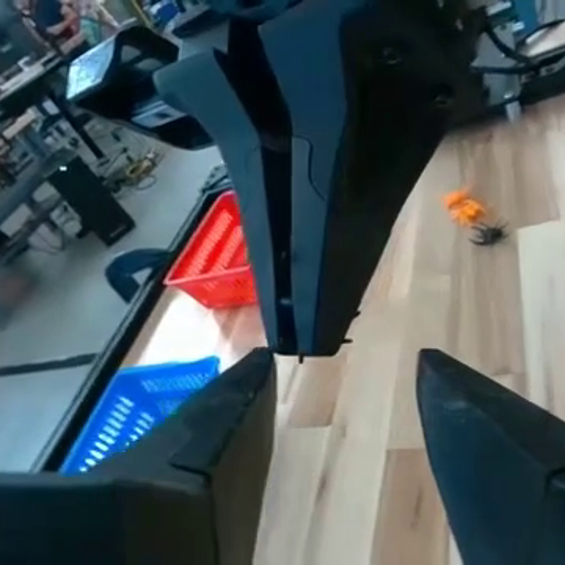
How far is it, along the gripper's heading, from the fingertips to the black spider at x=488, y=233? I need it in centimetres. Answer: 31.6
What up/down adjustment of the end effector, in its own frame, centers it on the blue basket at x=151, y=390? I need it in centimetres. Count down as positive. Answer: 17.2
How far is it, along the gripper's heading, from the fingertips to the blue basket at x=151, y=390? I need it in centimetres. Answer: 27.5
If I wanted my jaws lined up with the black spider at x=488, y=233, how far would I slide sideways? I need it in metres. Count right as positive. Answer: 0.140
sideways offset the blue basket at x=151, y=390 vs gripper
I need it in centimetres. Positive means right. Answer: -14.1
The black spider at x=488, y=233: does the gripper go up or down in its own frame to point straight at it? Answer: down
